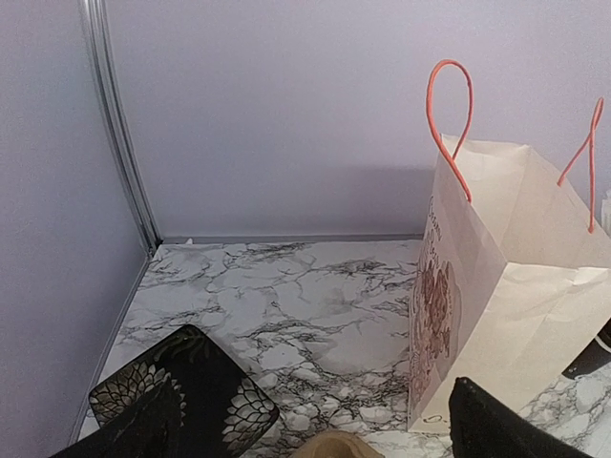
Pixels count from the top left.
How far is the brown cup carrier at pixel (334, 444) laterally from where the fingertips are (inches)?
Something like 0.9 inches to the right.
Estimate depth: the brown cup carrier at pixel (334, 444). Measure in inches.
It's roughly 11.0 inches from the lens.
How far above or below the gripper's pointing line does the brown cup carrier at pixel (334, 444) sit in the in-hand camera (inches)?
Nudge it 8.7 inches down.
